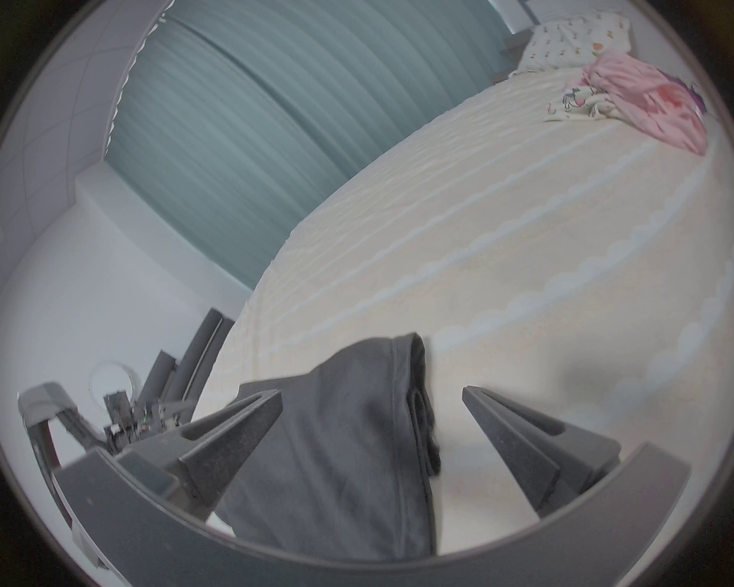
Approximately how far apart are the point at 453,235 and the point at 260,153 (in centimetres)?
166.9

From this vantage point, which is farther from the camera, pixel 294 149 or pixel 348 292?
pixel 294 149

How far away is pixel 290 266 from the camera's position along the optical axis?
60.3 centimetres

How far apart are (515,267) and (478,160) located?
0.240 metres

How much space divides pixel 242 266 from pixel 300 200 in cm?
102.4

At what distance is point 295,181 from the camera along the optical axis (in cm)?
136.3

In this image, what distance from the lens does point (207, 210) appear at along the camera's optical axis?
1.465m

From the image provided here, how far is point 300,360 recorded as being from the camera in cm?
24.4

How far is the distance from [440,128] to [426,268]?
0.685m

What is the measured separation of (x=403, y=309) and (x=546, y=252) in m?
0.127

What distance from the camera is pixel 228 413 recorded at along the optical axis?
5.8 cm

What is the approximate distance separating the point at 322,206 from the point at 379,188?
636 mm

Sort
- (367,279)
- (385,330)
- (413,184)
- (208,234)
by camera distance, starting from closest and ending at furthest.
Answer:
(385,330)
(367,279)
(413,184)
(208,234)

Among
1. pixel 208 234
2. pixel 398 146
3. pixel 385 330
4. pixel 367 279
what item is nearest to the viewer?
pixel 385 330

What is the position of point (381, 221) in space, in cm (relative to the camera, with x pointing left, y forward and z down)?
(-2.6, 34.1, -13.0)

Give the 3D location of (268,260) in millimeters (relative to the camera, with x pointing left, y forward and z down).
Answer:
(999, 1872, -343)

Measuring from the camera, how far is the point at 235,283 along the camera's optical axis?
79.64 inches

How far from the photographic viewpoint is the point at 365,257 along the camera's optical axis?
29.4cm

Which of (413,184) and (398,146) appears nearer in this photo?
(413,184)

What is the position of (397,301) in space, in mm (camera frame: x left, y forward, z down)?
(-30, 193, 7)

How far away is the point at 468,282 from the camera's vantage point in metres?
0.150

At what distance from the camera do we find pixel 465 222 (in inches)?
7.59

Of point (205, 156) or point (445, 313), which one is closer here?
point (445, 313)
